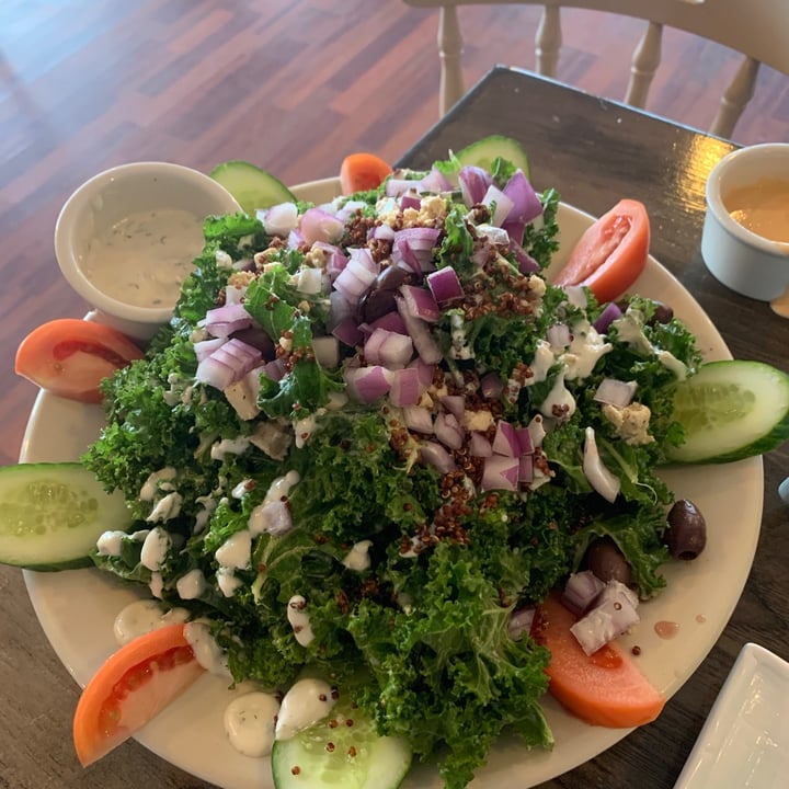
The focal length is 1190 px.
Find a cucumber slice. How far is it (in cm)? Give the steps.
Pixel: (251, 185)
Opposite edges: (213, 169), (294, 202)
Size in pixels = √((294 - 213)² + (202 - 169)²) = 87 px
True size ≈ 4.2 cm
Distance from the camera = focal length × true size / size in pixels = 1190 × 4.2 / 87 = 57.4 cm
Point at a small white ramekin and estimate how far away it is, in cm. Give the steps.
Pixel: (118, 206)
Opposite edges: (81, 294), (175, 164)
Size in pixels = √((175 - 81)² + (294 - 164)²) = 160 px
True size ≈ 7.4 cm
Distance from the camera = focal length × true size / size in pixels = 1190 × 7.4 / 160 = 55.0 cm
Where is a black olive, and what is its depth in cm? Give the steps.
Pixel: (685, 530)
Opposite edges: (684, 499), (687, 560)
Size in pixels = √((687 - 684)² + (560 - 499)²) = 61 px
True size ≈ 2.4 cm
Distance from the camera = focal length × true size / size in pixels = 1190 × 2.4 / 61 = 46.8 cm
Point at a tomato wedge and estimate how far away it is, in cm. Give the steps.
Pixel: (133, 689)
Opposite edges: (76, 750), (185, 637)
Size in pixels = √((185 - 76)² + (750 - 637)²) = 157 px
True size ≈ 5.9 cm
Distance from the camera = focal length × true size / size in pixels = 1190 × 5.9 / 157 = 44.7 cm
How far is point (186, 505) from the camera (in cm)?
47.7
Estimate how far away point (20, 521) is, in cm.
47.8
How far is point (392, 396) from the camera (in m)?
0.46
